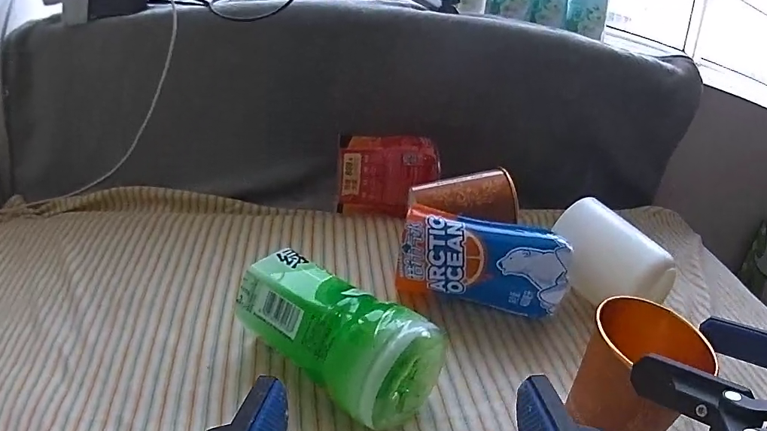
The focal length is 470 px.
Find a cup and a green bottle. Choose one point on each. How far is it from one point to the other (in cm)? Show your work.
Cup: pixel (620, 371), depth ≈ 18.1 cm
Green bottle: pixel (336, 335), depth ≈ 23.4 cm
Gap across the image ≈ 12.8 cm
Depth gap = 23.4 - 18.1 = 5.3 cm
Distance = sqrt(gap across the image^2 + depth gap^2) = sqrt(12.8^2 + 5.3^2) = 13.9 cm
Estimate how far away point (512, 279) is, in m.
0.31
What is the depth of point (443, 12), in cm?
44.0
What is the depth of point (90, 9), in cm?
34.0
